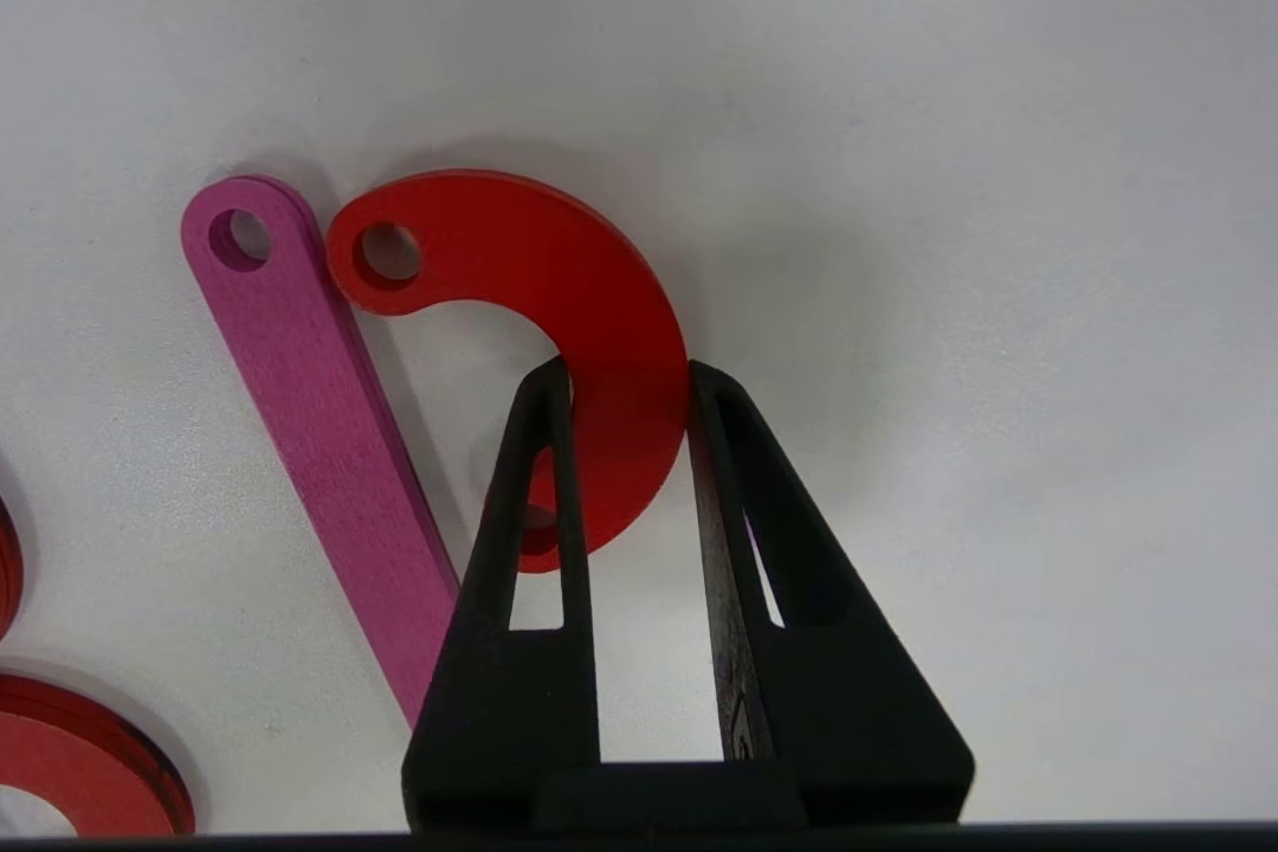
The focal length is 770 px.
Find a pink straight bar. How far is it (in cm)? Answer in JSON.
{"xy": [281, 309], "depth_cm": 11.8}
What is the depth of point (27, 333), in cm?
12.4
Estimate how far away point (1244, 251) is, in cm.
12.0
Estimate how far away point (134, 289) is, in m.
0.12
